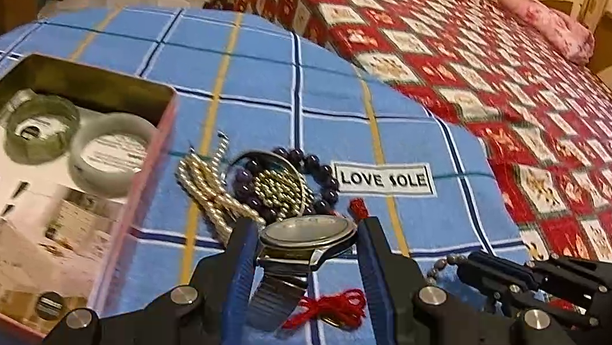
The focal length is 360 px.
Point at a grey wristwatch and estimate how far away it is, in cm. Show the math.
Position in the image: (296, 244)
Opposite edges: (259, 236), (309, 280)
Span in pixels = √((309 − 259)² + (280 − 236)²) = 67 px
Physical span ≈ 2.2 cm
Depth = focal length × physical span / span in pixels = 360 × 2.2 / 67 = 11.8 cm
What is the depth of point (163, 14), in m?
0.415
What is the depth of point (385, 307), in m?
0.077
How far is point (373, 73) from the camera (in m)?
0.533
